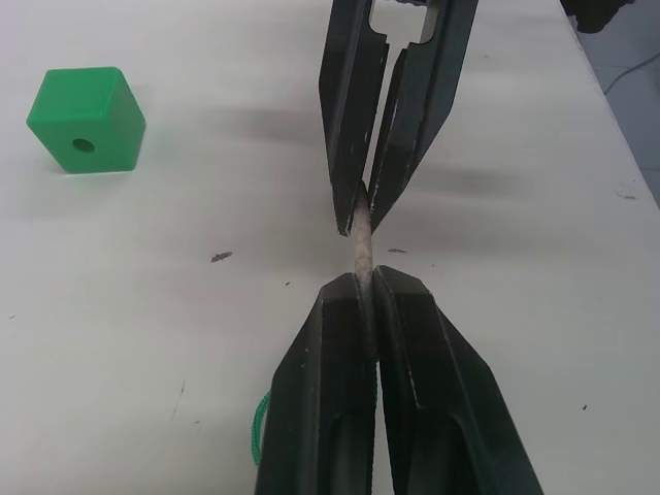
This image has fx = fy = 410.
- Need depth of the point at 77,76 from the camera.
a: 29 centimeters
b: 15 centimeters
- b
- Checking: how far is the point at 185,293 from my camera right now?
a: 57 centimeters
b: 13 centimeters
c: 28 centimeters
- b
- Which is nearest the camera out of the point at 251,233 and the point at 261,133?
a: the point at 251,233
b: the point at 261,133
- a
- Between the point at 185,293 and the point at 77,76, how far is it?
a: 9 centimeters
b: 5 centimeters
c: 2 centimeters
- a
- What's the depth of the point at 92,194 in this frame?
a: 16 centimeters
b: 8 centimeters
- a
